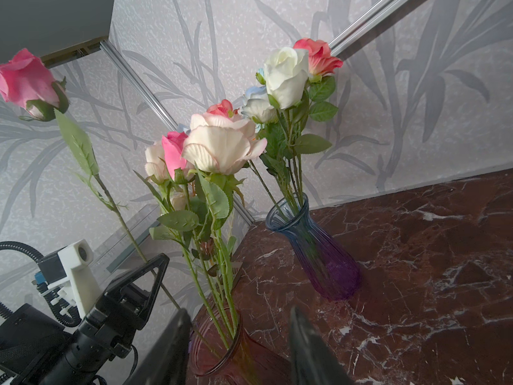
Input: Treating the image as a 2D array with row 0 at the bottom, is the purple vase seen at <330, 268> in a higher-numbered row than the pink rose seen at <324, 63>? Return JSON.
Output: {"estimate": "no"}
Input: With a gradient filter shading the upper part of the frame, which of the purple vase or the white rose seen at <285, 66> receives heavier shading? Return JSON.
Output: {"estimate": "the white rose"}
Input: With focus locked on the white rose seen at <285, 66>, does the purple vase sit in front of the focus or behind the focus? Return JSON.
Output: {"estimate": "behind the focus"}
